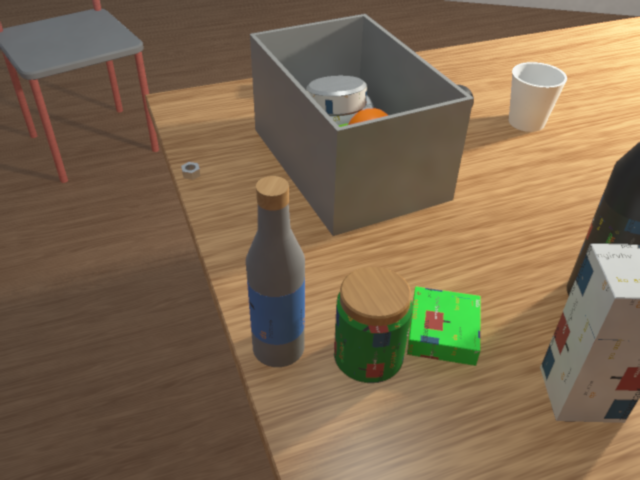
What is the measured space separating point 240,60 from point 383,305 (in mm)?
2820

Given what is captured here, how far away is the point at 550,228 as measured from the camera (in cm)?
89.8

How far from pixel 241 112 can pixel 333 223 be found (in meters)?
0.365

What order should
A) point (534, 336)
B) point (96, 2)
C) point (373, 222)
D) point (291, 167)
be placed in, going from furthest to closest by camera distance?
point (96, 2) → point (291, 167) → point (373, 222) → point (534, 336)

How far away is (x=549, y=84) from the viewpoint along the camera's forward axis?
3.568ft

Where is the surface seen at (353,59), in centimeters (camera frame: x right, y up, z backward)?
(5.7, 30.5, -106.8)

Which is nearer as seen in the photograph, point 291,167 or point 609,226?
point 609,226

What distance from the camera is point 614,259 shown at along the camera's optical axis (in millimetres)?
573

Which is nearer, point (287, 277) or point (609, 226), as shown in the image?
point (287, 277)

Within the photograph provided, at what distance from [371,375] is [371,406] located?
0.032m

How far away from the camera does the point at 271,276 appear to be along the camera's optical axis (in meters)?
0.615

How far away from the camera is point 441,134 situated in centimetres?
84.5

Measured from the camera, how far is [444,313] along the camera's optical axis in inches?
28.98

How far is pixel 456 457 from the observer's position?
0.631 meters

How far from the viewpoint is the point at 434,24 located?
142.45 inches

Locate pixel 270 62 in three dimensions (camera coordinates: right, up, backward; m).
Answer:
(-0.072, 0.257, -0.915)

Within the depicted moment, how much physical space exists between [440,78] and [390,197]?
0.179 m
